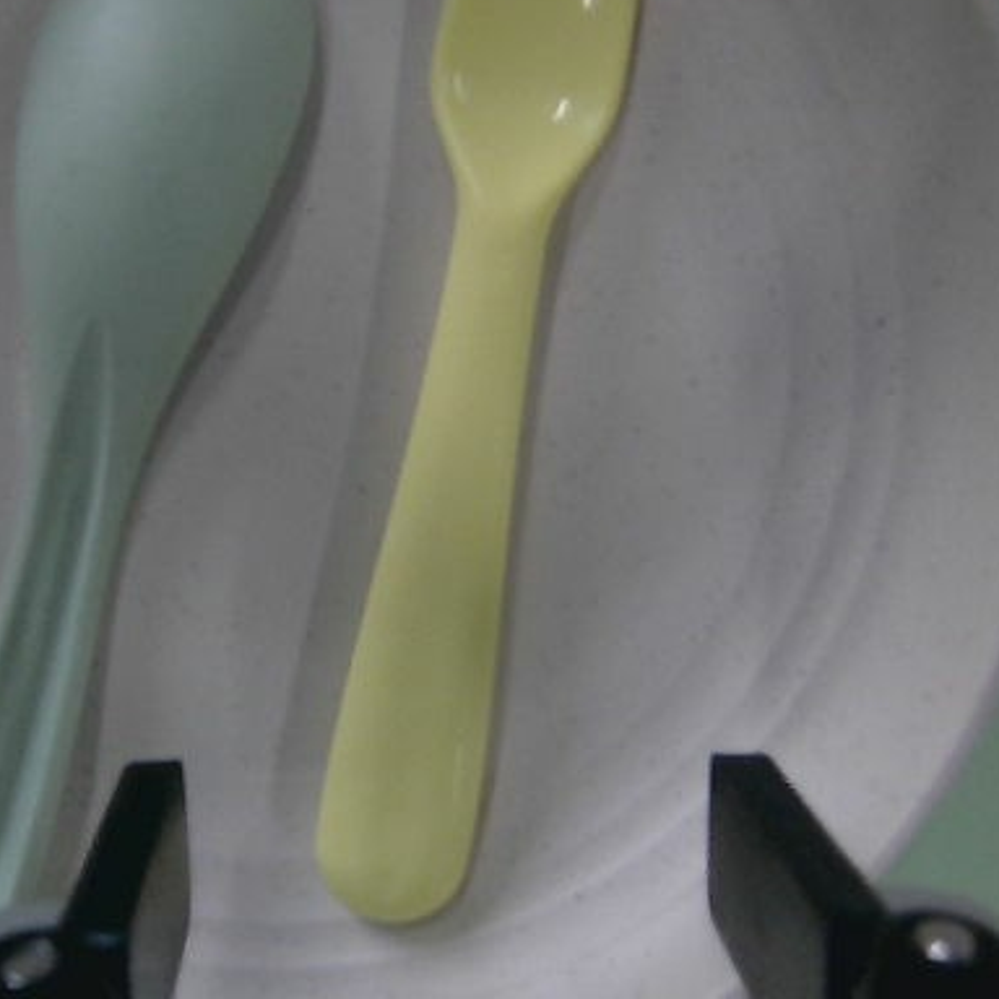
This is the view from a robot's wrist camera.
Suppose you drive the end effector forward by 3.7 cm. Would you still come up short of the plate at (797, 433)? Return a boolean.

false

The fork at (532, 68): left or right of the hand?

Right, I think.

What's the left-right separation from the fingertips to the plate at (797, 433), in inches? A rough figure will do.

About 2 in right, I think.

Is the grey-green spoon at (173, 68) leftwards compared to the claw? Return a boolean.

true

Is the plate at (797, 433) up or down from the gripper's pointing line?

Go up.

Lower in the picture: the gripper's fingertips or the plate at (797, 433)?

The gripper's fingertips are lower in the picture.

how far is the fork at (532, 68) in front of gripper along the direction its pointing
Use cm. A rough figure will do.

Approx. 1 cm.

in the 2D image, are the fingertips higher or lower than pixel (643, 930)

In the 2D image, the fingertips appear higher than pixel (643, 930).

